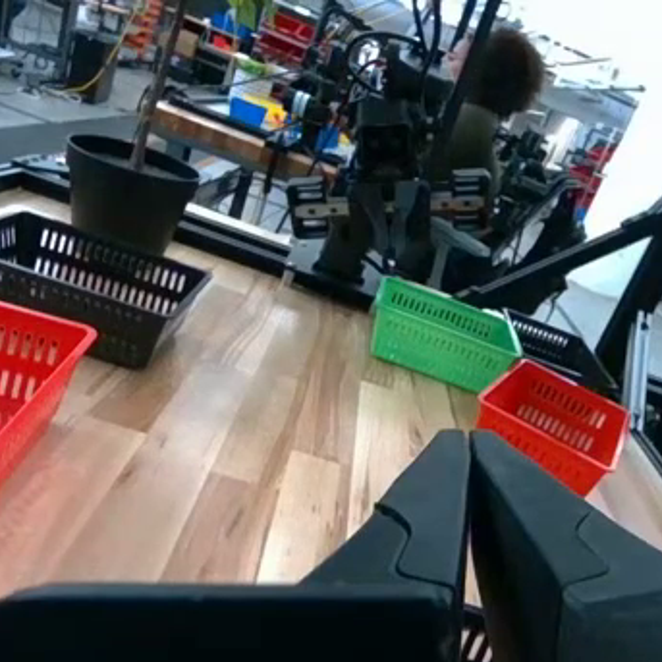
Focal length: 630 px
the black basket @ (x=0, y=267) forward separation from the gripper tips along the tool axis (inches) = 12.9
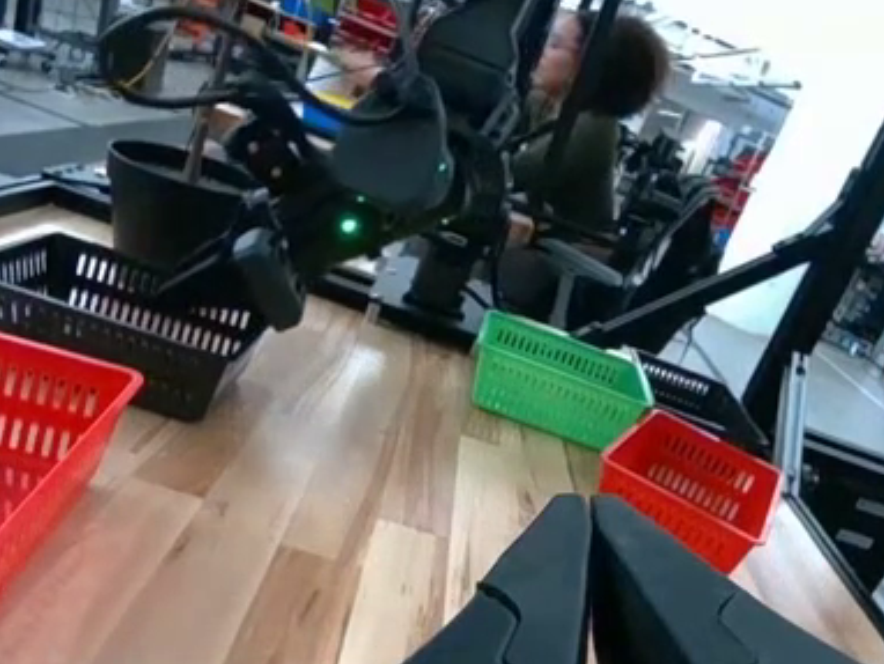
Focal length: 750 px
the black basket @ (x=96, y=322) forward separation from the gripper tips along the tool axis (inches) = 12.9
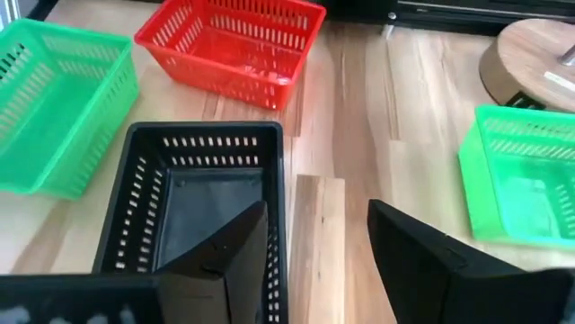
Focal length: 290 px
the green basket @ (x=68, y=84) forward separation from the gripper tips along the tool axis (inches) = 7.7
